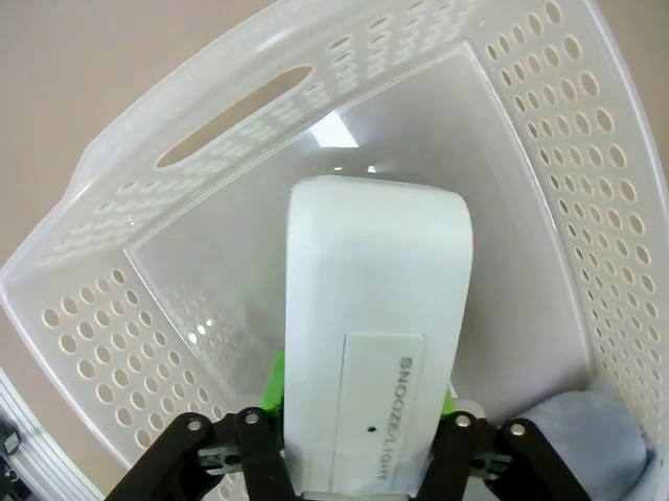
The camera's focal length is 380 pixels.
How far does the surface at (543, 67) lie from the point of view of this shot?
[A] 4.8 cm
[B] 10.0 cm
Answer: [B] 10.0 cm
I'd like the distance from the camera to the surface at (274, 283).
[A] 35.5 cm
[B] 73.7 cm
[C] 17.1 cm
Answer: [C] 17.1 cm
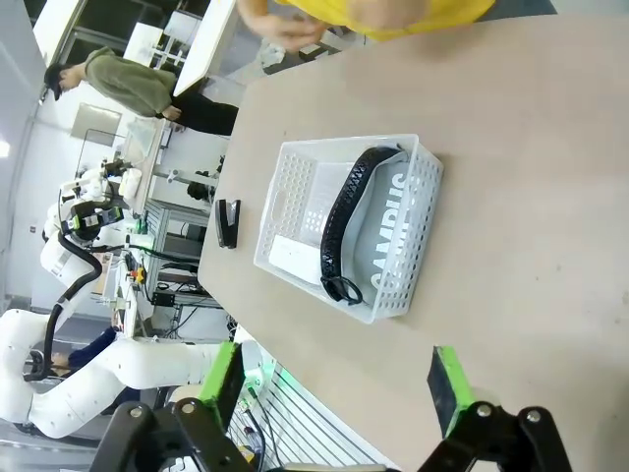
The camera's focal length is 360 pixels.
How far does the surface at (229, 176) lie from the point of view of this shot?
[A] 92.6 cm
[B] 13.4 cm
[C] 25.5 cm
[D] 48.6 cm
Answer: [A] 92.6 cm
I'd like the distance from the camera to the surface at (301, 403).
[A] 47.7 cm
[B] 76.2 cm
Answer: [B] 76.2 cm
